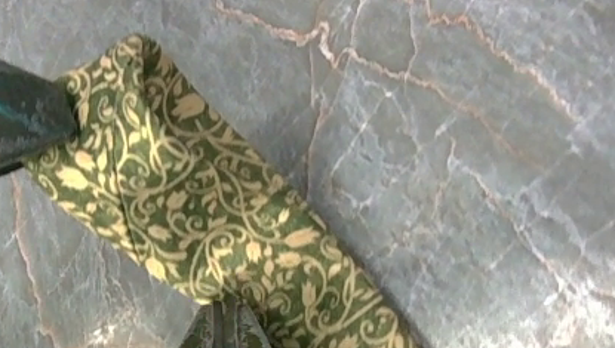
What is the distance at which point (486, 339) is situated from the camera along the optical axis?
12.4 centimetres

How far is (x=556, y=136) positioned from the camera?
0.130 m

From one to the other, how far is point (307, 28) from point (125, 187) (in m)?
0.069

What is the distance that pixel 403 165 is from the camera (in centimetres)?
14.5

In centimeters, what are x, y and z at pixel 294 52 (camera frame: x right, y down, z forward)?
(-0.4, -3.1, 17.2)

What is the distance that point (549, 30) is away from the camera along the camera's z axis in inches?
5.39

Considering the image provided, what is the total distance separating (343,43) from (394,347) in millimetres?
76

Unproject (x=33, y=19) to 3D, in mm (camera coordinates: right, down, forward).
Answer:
(-111, -62, 255)

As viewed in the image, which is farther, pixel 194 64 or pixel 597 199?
pixel 194 64

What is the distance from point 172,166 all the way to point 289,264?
1.28 inches

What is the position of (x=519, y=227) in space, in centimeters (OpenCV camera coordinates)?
(4.0, 1.1, 12.8)

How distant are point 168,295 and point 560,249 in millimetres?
100

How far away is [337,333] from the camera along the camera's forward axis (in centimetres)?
13.3

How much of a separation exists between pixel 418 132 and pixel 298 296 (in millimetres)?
45

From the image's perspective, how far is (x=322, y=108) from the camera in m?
0.162

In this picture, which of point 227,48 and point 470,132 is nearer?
point 470,132

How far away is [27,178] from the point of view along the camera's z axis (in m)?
0.227

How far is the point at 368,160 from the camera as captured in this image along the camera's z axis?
5.93 inches

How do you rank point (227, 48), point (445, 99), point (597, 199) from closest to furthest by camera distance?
point (597, 199) → point (445, 99) → point (227, 48)

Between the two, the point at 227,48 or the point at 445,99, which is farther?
the point at 227,48

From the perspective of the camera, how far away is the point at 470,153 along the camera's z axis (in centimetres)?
13.8

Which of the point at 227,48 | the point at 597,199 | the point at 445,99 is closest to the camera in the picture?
the point at 597,199

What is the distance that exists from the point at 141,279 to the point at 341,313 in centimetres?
7.1
